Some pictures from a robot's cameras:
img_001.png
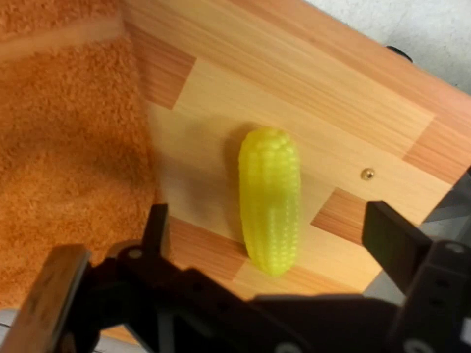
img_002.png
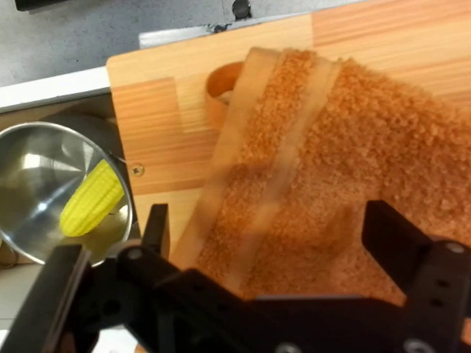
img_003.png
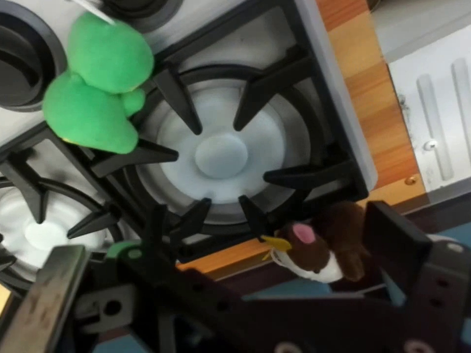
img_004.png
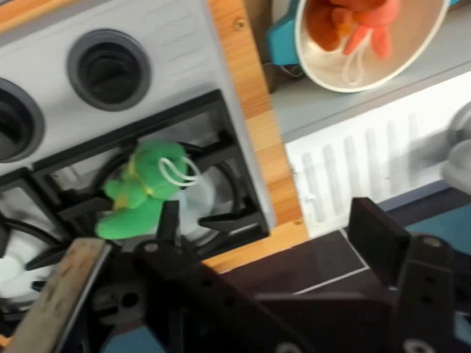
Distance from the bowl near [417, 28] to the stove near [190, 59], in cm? approximately 20.3 centimeters
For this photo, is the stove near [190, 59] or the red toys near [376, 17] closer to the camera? the stove
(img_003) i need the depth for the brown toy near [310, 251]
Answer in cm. approximately 20.1 centimeters
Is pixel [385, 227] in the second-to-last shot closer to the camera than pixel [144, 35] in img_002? yes
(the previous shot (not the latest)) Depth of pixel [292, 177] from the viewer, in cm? approximately 20.8 centimeters
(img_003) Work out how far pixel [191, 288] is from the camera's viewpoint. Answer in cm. approximately 9.1 centimeters
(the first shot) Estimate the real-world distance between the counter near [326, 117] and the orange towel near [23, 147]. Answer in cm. approximately 16.5 centimeters
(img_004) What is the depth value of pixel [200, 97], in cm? approximately 23.1 centimeters
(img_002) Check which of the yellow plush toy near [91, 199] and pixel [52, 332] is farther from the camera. the yellow plush toy near [91, 199]
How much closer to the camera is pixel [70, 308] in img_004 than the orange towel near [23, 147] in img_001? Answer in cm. 8.8 centimeters
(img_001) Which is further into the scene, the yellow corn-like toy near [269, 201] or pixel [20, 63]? the yellow corn-like toy near [269, 201]
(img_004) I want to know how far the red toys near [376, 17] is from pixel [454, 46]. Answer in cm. approximately 8.1 centimeters
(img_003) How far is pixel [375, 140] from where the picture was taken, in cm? approximately 23.6 centimeters
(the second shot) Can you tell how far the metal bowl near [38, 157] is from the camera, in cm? approximately 29.1 centimeters
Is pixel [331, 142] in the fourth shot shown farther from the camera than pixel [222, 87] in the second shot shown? yes
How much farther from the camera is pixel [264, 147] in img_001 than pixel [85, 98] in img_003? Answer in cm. 3.5 centimeters
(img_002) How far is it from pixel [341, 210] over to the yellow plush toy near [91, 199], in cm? approximately 20.4 centimeters
